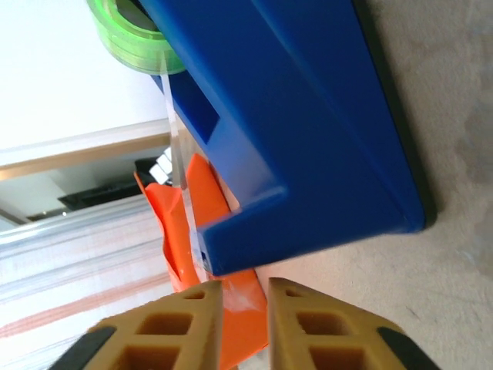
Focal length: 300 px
Need depth of the green tape roll @ [131, 36] from the camera. Roughly is fine. ~0.09 m.
What is the vertical displacement of the green tape roll @ [131, 36] from the gripper axis in the gripper's frame? Roughly is fine. Up: 0.07 m.
Do you need to move left to be aligned with the green tape roll @ [131, 36]? True or false? True.
